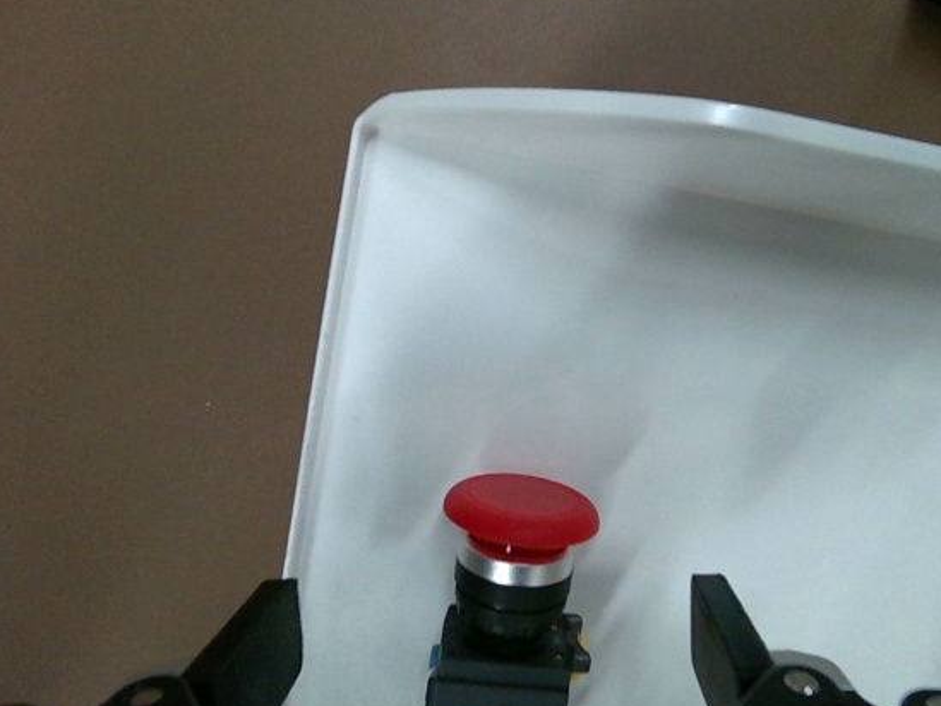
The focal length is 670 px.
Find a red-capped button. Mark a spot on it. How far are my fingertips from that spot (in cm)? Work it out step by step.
Where the fingertips would meet: pixel (495, 588), depth ~ 16.4 cm
Red-capped button: pixel (518, 511), depth ~ 15.4 cm
Ahead = object depth - fingertip depth = 15.4 - 16.4 = -1.0 cm
Right of the fingertips ~ 0.6 cm
Down from the fingertips ~ -2.2 cm
Distance = sqrt(ahead**2 + right**2 + down**2) = sqrt((-1.0)**2 + 0.6**2 + (-2.2)**2) = 2.5 cm
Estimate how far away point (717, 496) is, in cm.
18.6
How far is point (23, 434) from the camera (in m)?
0.310
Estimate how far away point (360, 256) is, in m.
0.172
